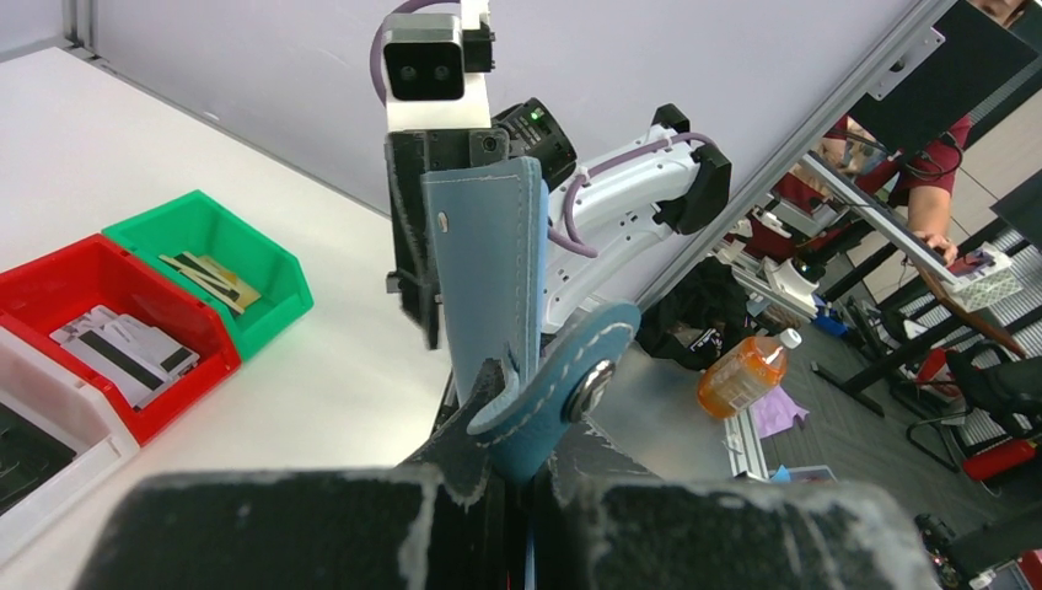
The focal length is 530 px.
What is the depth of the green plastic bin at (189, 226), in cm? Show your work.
Physical size ≈ 18.3 cm
Edge pixels: (158, 208), (287, 325)
Apparent size = √((287 - 158)² + (325 - 208)²) = 174 px
Depth = focal length · physical size / apparent size = 530 · 18.3 / 174 = 55.7 cm
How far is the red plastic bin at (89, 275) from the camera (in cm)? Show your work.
Physical size ≈ 12.1 cm
Edge pixels: (73, 374), (158, 274)
Apparent size = √((158 - 73)² + (374 - 274)²) = 131 px
Depth = focal length · physical size / apparent size = 530 · 12.1 / 131 = 49.0 cm
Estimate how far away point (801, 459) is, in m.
2.62
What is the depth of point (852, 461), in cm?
284.8
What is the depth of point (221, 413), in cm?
53.9
